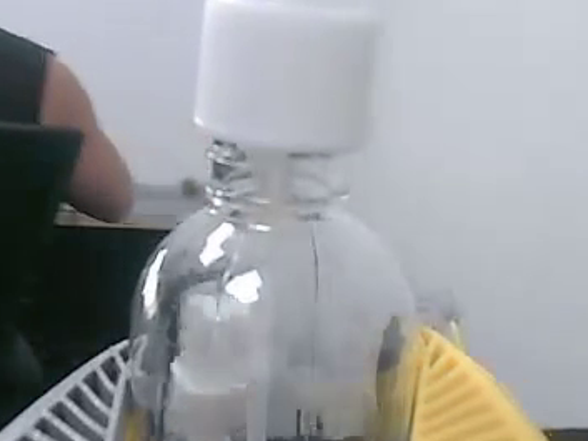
If I'm looking through this camera, how far away is the capped bottle @ <269, 325> in millimeters? Just the number.
Answer: 101
depth check: point <249, 287> beyond point <558, 85>? True or false?
Answer: False.
Find the depth of point <545, 130>. Give it in millimeters. Just the number.
Answer: 974
How far from the camera would you say point <335, 293> is in millimeters? Just the number.
Answer: 103
From where this photo was taken, how far away is point <555, 79> in millimeters? Just the number.
Answer: 964
What's the distance from my viewpoint to point <485, 19> in millimeters? Just the number.
Answer: 1092
In this picture, how far from the camera is point <415, 50> in millimeters? Just the number.
Answer: 1239
